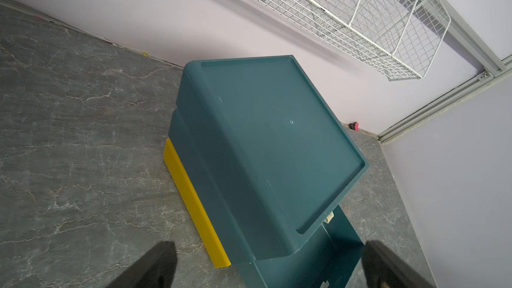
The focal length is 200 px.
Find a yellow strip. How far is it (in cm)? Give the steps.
Pixel: (197, 211)
Edges: (165, 146), (223, 267)
Size in the image = √((223 - 165)² + (267 - 146)²) = 134 px
True size ≈ 19.6 cm
Depth = focal length · true size / size in the image = 200 · 19.6 / 134 = 29.3 cm
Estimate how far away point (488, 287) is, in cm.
53.7
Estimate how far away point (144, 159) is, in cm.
35.4
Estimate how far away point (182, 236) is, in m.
0.327
